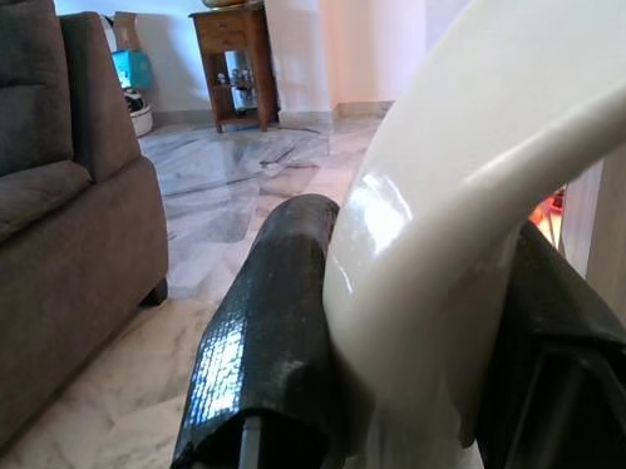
how far away is the spot at (445,447) from the camera in this shot
Answer:
Approx. 7.0cm
between the spot at (615,177) and the spot at (306,292) which is further from camera
Answer:
The spot at (615,177)
Would the spot at (624,31) be more than 3cm from the camera in this shot? Reply YES or NO.
Answer:
YES
For this image, determine the depth of the spot at (609,268).
Answer:
Approx. 100.5cm
Give the depth of the spot at (597,226) relative to the camera.
Answer:
Approx. 97.0cm
